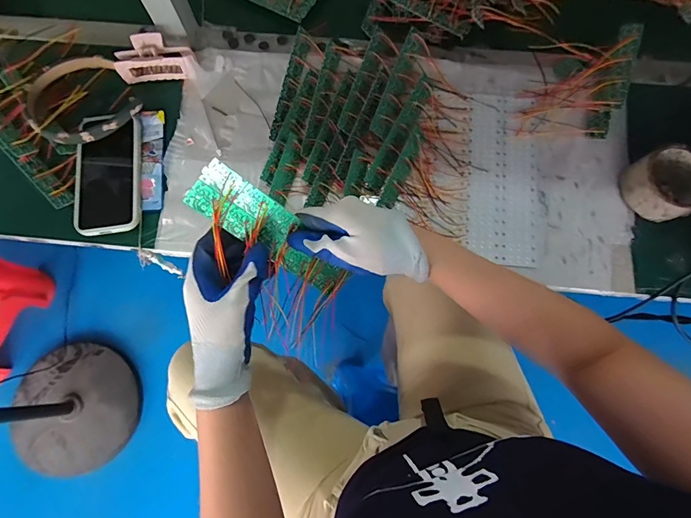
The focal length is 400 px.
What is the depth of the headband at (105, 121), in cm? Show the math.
Opposite edges: (29, 124), (113, 63)
Actual size across the line of sight ≈ 14.2 cm
Size in pixels = √((113 − 29)² + (124 − 63)²) = 104 px
Distance from the camera = focal length × actual size ÷ size in pixels = 400 × 14.2 ÷ 104 = 54.6 cm
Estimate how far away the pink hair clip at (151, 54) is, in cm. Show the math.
Opposite edges: (113, 63), (195, 57)
Actual size across the line of sight ≈ 11.3 cm
Size in pixels = √((195 − 113)² + (63 − 57)²) = 82 px
Distance from the camera = focal length × actual size ÷ size in pixels = 400 × 11.3 ÷ 82 = 55.1 cm
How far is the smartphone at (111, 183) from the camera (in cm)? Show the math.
Opposite edges: (132, 117), (132, 230)
Actual size across the line of sight ≈ 14.9 cm
Size in pixels = 230 − 117 = 113 px
Distance from the camera = focal length × actual size ÷ size in pixels = 400 × 14.9 ÷ 113 = 52.7 cm
